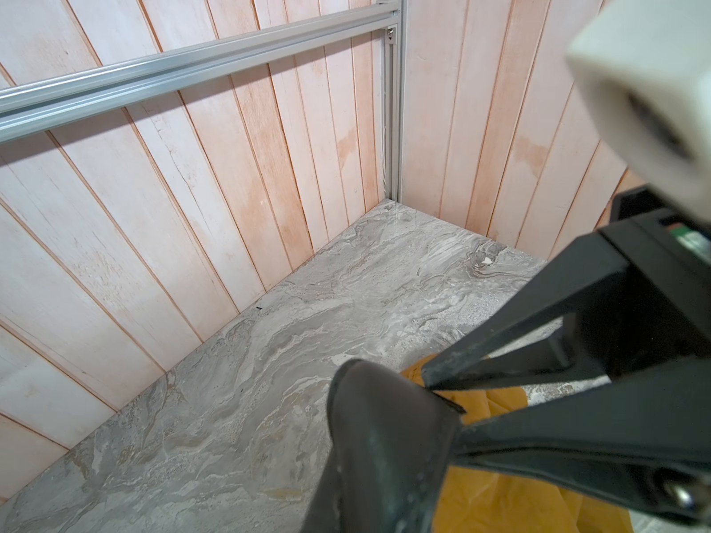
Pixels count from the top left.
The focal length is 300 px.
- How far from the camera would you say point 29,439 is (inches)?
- 14.8 in
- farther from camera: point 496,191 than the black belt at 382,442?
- Yes
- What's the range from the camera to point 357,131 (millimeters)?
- 623 mm
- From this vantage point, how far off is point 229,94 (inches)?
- 16.4 in
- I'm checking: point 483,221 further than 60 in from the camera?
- No
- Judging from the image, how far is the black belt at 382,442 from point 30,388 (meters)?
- 0.493 m
